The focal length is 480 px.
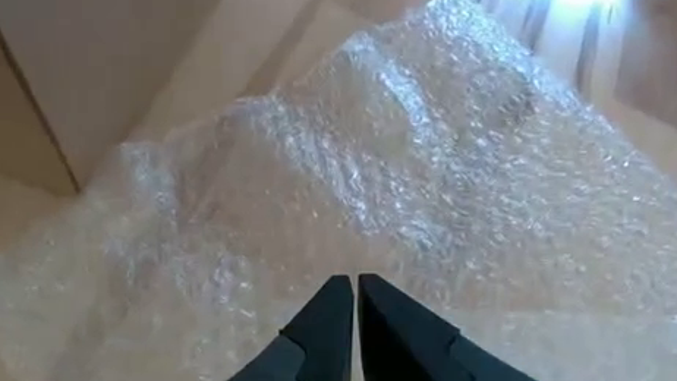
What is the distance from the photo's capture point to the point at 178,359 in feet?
0.553

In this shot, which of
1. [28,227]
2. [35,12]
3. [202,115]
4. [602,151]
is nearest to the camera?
[35,12]

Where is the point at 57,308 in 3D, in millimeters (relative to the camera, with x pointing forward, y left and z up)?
(165, 104, -44)

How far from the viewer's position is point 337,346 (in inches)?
2.77

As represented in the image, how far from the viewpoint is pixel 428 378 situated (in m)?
0.062

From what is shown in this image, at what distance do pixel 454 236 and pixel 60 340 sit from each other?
169 millimetres

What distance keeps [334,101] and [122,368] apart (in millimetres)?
154

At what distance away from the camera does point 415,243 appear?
21.6cm

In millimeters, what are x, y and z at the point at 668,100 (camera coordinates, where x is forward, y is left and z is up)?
(305, -198, 54)

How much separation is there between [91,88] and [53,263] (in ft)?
0.223

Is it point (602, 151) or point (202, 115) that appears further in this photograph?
point (602, 151)

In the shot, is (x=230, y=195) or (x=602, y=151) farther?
(x=602, y=151)

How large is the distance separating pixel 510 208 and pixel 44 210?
20.9 cm

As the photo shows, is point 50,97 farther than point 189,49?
No

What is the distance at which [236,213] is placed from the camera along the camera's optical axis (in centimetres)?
20.1

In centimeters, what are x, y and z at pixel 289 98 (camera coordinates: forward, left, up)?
(23.5, 2.5, 4.5)

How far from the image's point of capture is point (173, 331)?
173mm

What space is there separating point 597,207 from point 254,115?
0.588 feet

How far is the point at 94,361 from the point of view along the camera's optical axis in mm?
161

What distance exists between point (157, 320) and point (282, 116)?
110 millimetres

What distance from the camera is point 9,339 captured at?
0.156 m

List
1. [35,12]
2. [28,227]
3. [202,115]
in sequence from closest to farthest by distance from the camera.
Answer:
[35,12] → [28,227] → [202,115]

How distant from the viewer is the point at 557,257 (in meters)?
0.232
